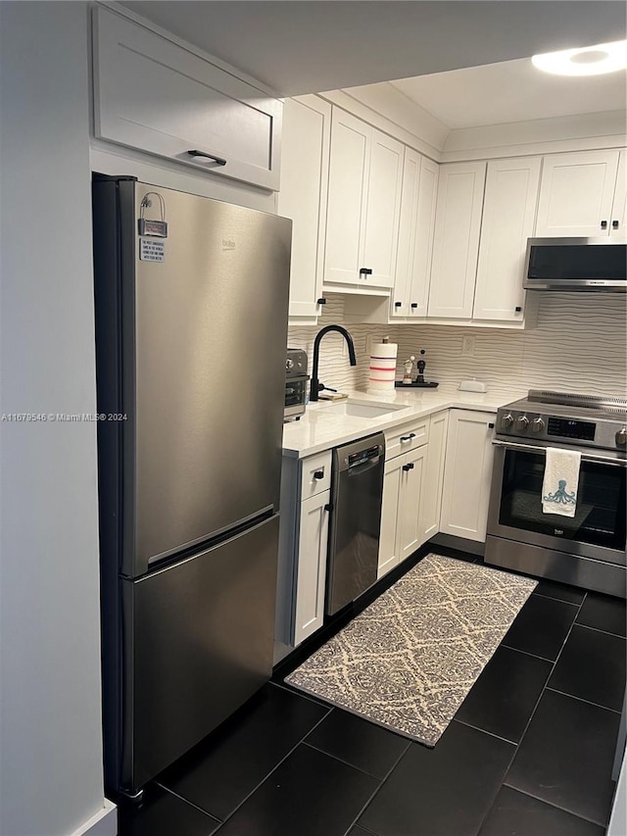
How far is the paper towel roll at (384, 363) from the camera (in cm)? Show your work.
Opposite edges: (385, 340), (380, 394)
Real size ≈ 32.4 cm
Apparent size = sqrt((385 - 380)^2 + (394 - 340)^2) = 54 px
Focal length ≈ 620 px
Depth = focal length * real size / apparent size = 620 * 32.4 / 54 = 372.0 cm
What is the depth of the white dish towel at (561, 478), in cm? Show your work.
Opposite edges: (565, 449), (557, 515)
Real size ≈ 34.7 cm
Apparent size = sqrt((565 - 557)^2 + (515 - 449)^2) = 66 px
Depth = focal length * real size / apparent size = 620 * 34.7 / 66 = 326.0 cm
